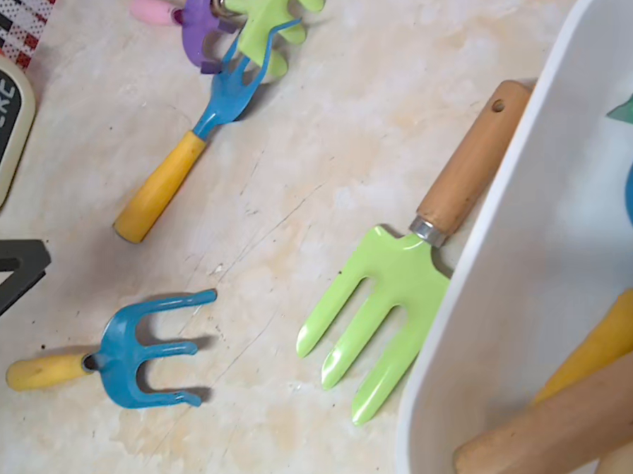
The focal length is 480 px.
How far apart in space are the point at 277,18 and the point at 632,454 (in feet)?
1.125

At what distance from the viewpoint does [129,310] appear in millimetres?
359

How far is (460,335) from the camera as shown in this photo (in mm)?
188

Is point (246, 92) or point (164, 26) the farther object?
point (164, 26)

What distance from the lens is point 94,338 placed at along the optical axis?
404 millimetres

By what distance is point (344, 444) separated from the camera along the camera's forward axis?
0.254 meters

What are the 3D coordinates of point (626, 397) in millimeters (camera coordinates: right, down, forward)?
(101, 49, 151)

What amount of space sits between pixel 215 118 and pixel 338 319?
0.198m

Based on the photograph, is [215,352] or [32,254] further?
[215,352]

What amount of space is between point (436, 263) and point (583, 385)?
0.107 meters

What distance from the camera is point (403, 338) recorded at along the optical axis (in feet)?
0.819

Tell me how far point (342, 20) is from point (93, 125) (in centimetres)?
31.2

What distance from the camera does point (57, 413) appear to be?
0.396 metres

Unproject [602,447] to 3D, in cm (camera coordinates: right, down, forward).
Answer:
(9.7, 6.7, 15.6)

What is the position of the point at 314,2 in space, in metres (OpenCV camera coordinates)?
(-0.001, -0.172, 0.384)

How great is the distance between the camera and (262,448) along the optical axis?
28.0 centimetres

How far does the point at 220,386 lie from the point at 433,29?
263 millimetres

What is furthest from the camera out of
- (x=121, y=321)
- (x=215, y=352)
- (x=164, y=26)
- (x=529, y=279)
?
(x=164, y=26)

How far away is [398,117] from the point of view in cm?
31.1

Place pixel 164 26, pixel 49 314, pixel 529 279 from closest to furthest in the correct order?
pixel 529 279 → pixel 49 314 → pixel 164 26

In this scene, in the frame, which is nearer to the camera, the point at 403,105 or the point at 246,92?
the point at 403,105

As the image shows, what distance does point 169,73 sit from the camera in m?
0.483

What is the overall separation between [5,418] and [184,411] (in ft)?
0.757
